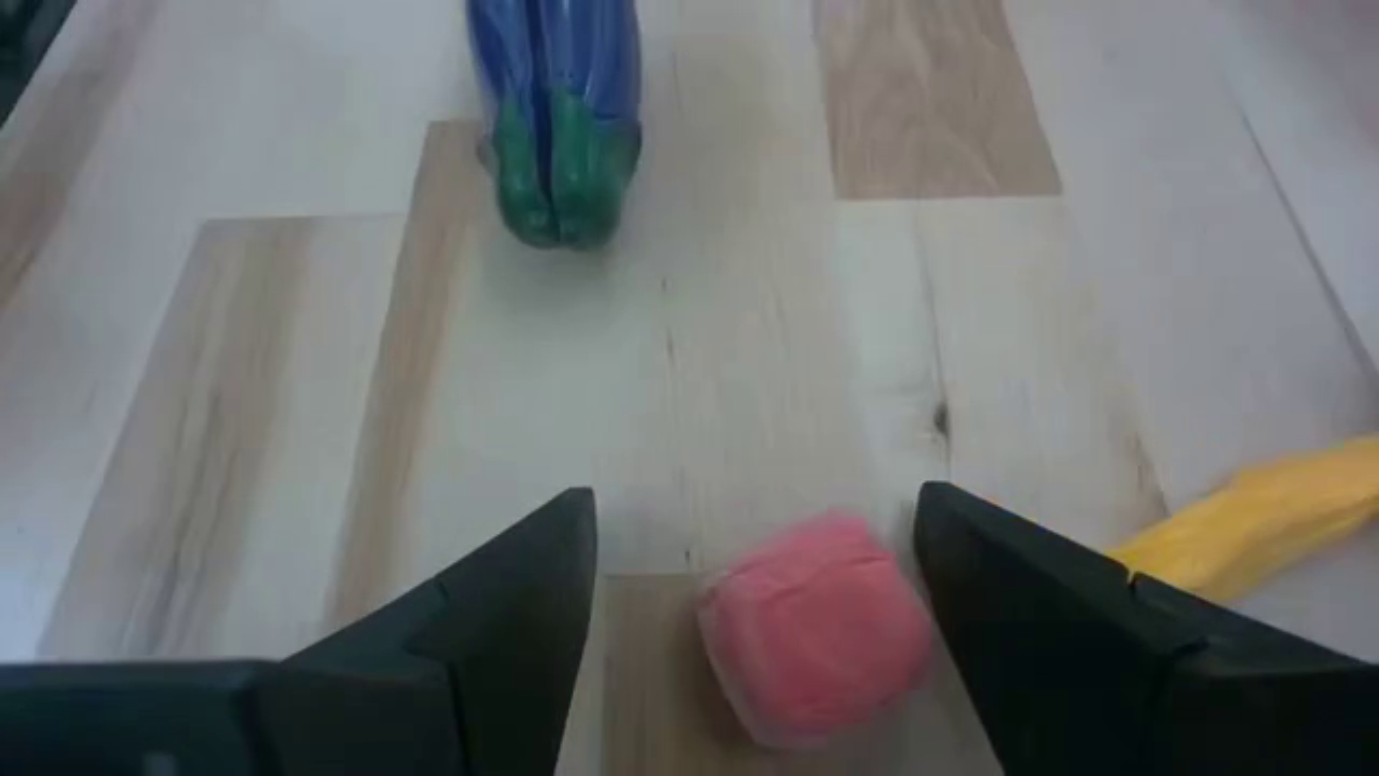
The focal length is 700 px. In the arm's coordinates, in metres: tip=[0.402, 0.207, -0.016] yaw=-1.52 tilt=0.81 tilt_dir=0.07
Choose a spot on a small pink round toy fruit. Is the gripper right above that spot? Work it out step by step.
Small pink round toy fruit: at (815, 626)
Spot straight below the gripper: (759, 517)
Offset right in the picture ~ 0.004 m
Offset up in the picture ~ -0.019 m
Picture right, in the arm's axes = (cos(yaw), sin(yaw)) = (cos(-1.52), sin(-1.52)) = (0.051, -0.999)
Picture up, in the arm's axes = (-sin(yaw), cos(yaw)) = (0.999, 0.051)
Move = offset right * picture right + offset up * picture up = 0.004 * (0.051, -0.999) + (-0.019) * (0.999, 0.051) = (-0.019, -0.005) m
Goal = tip + move = (0.402, 0.207) + (-0.019, -0.005) = (0.383, 0.202) m
Distance to move = sqrt((-0.019)**2 + (-0.005)**2) = 0.01965 m
Lined up (within 0.02 m)? 0.01965 < 0.02, so yes
